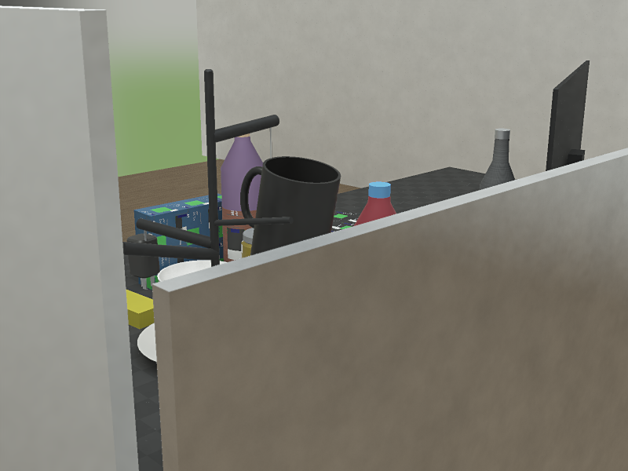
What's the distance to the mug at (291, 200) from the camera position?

86.8 cm

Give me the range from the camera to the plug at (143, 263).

95.1 cm

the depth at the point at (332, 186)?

87.9 cm

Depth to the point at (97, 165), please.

56.5 cm

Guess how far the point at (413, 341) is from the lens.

73.0 cm

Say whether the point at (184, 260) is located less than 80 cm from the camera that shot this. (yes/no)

no

